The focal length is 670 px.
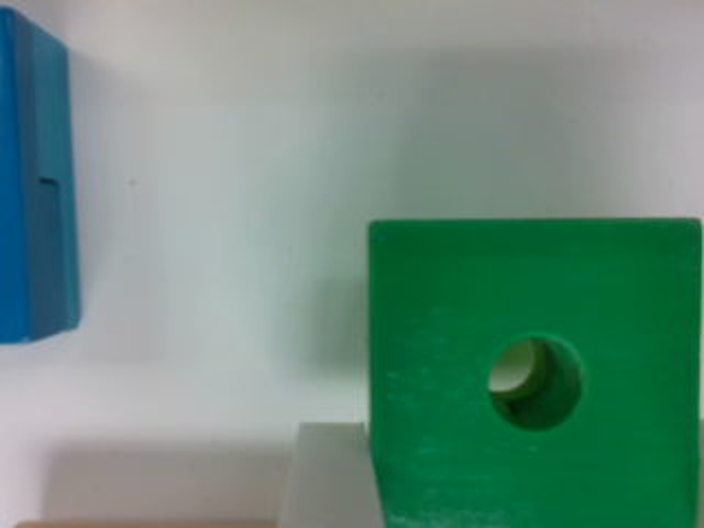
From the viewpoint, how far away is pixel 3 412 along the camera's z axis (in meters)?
0.168

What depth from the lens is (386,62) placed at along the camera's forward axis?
16.2 centimetres

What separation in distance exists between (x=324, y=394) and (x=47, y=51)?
0.332 feet

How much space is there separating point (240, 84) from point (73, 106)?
0.040 m

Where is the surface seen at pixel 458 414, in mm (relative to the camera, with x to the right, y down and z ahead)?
(17, 24, 108)

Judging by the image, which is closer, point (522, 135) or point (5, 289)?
point (5, 289)

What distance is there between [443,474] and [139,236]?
0.096 m

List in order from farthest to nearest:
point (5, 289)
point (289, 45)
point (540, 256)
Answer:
1. point (289, 45)
2. point (5, 289)
3. point (540, 256)

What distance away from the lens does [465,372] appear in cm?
10.8

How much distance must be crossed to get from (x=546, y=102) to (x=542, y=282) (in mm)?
72

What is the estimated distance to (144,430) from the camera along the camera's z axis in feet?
0.553

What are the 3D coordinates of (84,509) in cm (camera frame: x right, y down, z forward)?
(-6.7, 6.1, 17.0)

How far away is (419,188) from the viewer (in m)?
0.165

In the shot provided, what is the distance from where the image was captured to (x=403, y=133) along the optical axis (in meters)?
0.163

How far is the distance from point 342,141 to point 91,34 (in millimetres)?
64

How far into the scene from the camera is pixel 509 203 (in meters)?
0.165

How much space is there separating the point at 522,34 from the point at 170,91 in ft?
0.279

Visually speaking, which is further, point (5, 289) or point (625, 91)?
point (625, 91)

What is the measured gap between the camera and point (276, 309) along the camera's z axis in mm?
167

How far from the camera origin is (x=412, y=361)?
10.8 cm

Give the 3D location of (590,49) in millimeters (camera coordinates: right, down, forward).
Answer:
(57, -51, 162)

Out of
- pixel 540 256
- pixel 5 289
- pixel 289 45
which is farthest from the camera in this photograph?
pixel 289 45
